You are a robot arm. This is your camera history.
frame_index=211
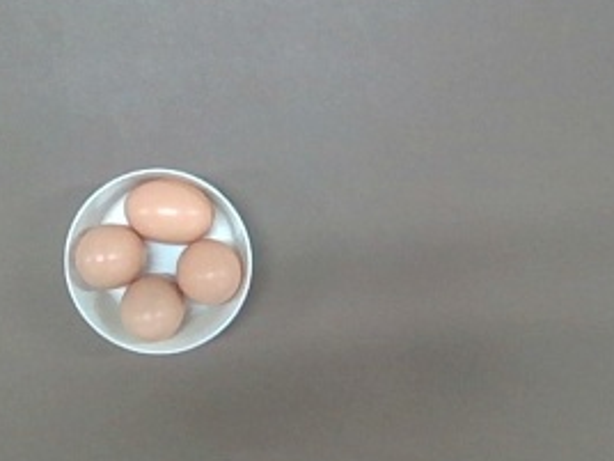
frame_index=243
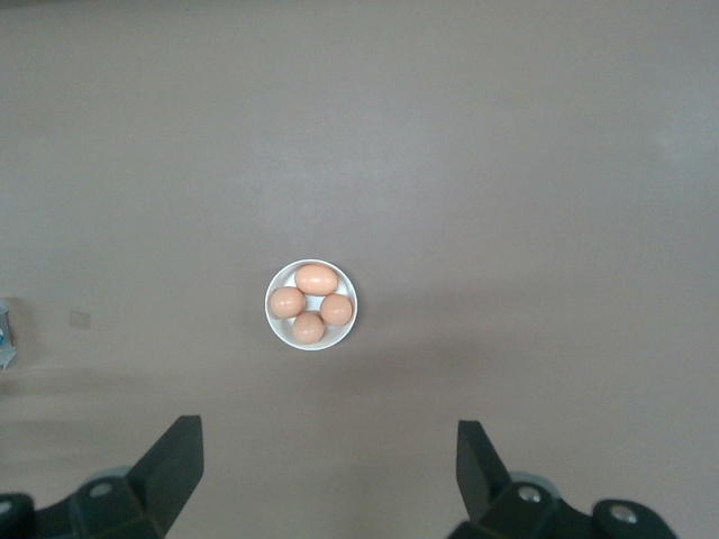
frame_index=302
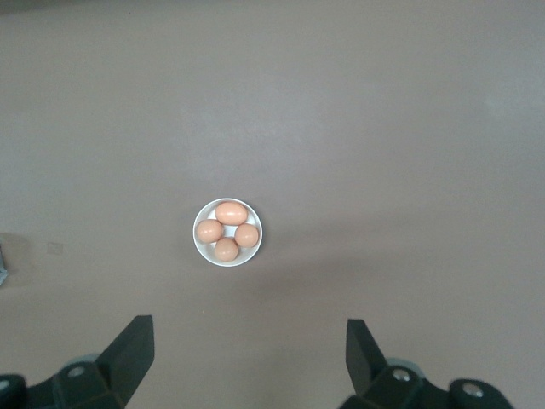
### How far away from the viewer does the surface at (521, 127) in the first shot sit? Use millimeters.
607 mm.

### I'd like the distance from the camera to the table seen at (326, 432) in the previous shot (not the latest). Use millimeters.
627 mm.

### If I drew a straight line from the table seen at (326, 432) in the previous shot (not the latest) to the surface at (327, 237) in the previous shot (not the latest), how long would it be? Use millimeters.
281 mm.

